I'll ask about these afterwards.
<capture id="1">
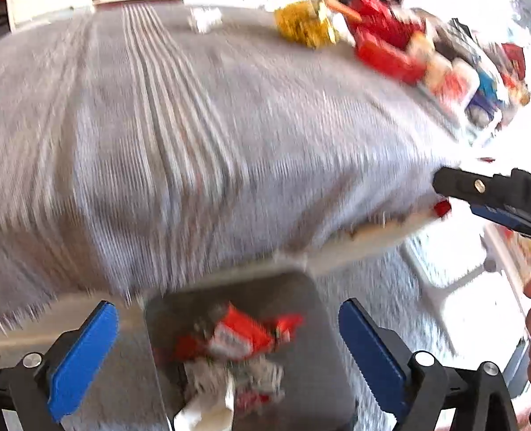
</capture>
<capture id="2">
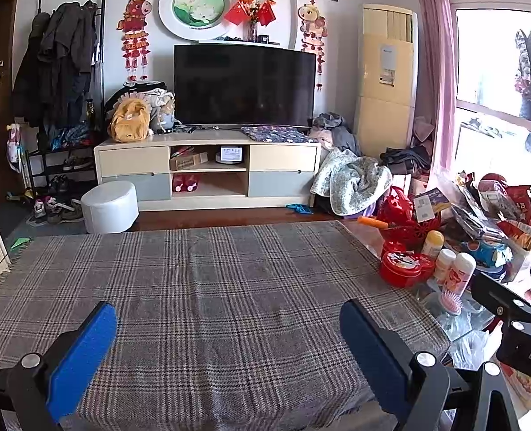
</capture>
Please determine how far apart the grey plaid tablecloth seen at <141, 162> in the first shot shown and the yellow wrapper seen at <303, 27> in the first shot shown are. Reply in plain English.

About 337 mm, straight-line.

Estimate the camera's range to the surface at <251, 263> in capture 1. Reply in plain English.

Close to 282 mm.

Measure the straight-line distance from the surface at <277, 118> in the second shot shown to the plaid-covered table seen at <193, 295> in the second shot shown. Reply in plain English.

About 1790 mm apart.

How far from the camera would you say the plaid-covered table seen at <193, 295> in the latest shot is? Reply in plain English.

It's about 502 mm away.

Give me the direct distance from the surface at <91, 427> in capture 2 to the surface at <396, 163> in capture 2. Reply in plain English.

It's about 2036 mm.

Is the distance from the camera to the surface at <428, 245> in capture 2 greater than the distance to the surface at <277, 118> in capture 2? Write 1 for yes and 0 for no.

0

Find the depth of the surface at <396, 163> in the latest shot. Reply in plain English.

Roughly 1767 mm from the viewpoint.

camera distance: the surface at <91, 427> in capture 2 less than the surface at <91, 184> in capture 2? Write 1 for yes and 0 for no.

1

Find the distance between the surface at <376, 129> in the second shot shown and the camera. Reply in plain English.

The depth is 1949 mm.

